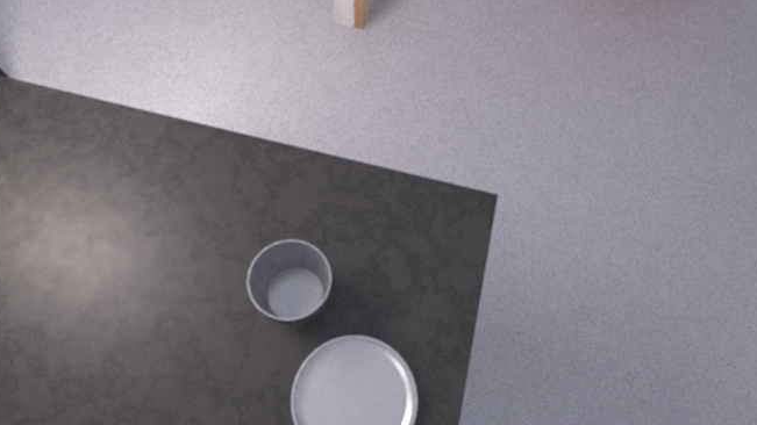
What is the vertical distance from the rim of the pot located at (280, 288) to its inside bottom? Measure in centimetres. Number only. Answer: 8.5
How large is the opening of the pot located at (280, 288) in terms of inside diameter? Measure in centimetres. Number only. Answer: 11.6
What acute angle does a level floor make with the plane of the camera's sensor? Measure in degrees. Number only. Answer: 25
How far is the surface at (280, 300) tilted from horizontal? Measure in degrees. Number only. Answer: 0
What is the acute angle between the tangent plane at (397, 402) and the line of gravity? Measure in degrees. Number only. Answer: 90
